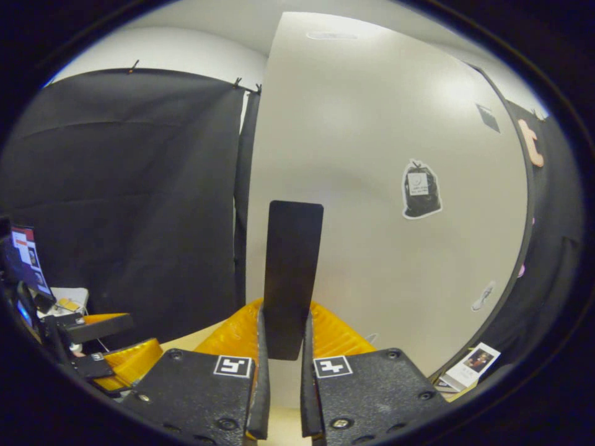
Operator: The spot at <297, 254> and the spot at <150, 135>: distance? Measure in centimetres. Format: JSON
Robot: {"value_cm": 91.3}
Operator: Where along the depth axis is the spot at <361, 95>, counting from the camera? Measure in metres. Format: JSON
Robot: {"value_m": 0.194}
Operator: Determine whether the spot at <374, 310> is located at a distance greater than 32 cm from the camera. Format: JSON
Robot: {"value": false}
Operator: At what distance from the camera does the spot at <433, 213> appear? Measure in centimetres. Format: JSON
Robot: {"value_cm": 17.2}
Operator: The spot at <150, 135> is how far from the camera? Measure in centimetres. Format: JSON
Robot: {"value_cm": 60.5}
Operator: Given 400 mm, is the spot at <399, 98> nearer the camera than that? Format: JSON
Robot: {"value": true}
